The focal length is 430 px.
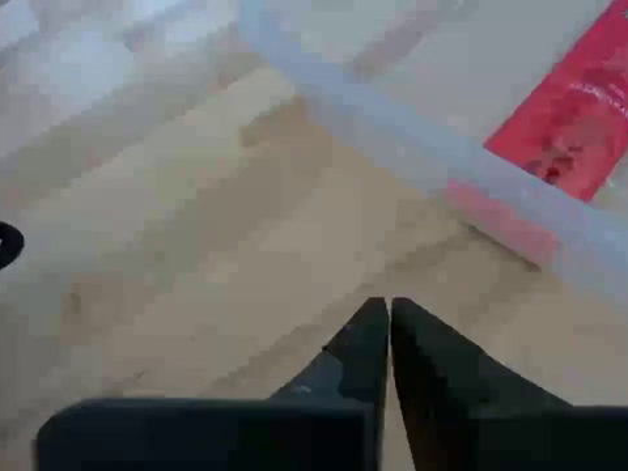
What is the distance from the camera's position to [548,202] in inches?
6.68

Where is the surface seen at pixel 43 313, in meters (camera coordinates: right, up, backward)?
(-0.122, -0.035, -0.196)

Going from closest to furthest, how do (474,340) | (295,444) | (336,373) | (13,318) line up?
1. (295,444)
2. (336,373)
3. (474,340)
4. (13,318)

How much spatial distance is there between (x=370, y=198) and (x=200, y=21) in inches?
6.37

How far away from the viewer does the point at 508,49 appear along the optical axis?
20.5 centimetres

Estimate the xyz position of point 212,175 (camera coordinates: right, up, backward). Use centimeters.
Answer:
(-4.9, 2.9, -20.9)

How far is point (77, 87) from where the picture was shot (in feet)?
0.835

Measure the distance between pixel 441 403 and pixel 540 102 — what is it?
0.169 meters

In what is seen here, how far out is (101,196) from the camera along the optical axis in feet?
0.713

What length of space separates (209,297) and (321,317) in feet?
0.162

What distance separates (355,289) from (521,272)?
0.066 metres

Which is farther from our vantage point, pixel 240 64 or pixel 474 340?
pixel 240 64

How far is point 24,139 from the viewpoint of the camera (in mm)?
245

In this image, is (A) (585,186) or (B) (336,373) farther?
(A) (585,186)

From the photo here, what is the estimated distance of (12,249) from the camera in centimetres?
18.8

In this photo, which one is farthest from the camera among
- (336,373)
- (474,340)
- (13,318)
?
(13,318)

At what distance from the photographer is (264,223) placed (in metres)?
0.193

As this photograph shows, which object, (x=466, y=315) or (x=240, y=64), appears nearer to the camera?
(x=466, y=315)

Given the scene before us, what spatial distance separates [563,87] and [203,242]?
6.92 inches

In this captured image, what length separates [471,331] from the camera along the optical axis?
15.7 cm

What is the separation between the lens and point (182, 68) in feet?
0.802

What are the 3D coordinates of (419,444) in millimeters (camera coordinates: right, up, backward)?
(18, -36, -72)

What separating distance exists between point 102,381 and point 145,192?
8.8 cm
